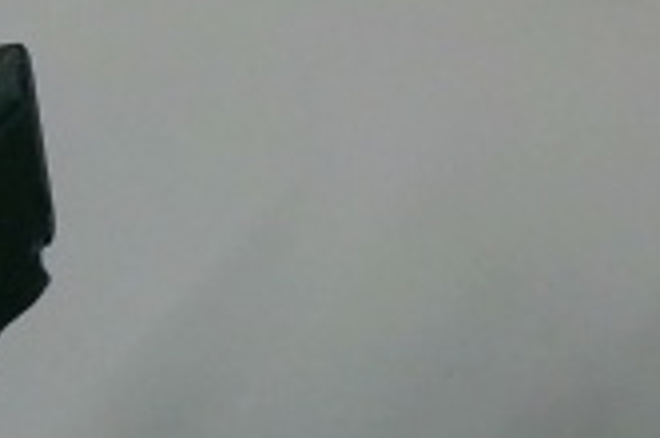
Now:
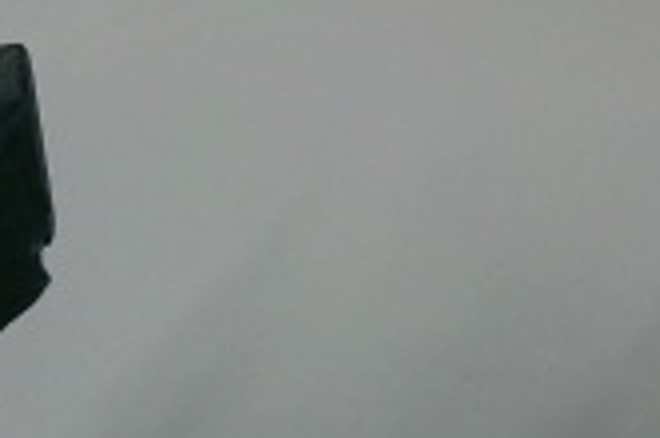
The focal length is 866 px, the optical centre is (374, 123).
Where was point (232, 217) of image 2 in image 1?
[215, 212]
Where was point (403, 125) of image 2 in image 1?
[389, 117]
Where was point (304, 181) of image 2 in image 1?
[288, 175]
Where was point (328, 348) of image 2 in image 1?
[312, 345]
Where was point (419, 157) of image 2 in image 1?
[405, 150]
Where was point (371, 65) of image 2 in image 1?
[357, 57]
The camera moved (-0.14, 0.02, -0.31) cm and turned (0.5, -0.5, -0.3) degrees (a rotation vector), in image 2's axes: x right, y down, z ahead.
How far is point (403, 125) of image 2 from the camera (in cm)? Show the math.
Match in image 1: (389, 117)
Lens distortion: small
Without the rotation = (389, 117) rotated by (-0.5, 0.5, 0.3) degrees = (397, 125)
Disparity in x = 397 - 403 = -6 px, too small to triangulate
Depth by eye: about 20.1 cm
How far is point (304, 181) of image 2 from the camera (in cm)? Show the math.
Match in image 1: (288, 175)
Lens distortion: small
Without the rotation = (288, 175) rotated by (-0.5, 0.5, 0.3) degrees = (295, 182)
Disparity in x = 295 - 304 = -9 px, too small to triangulate
Depth by eye: about 19.5 cm
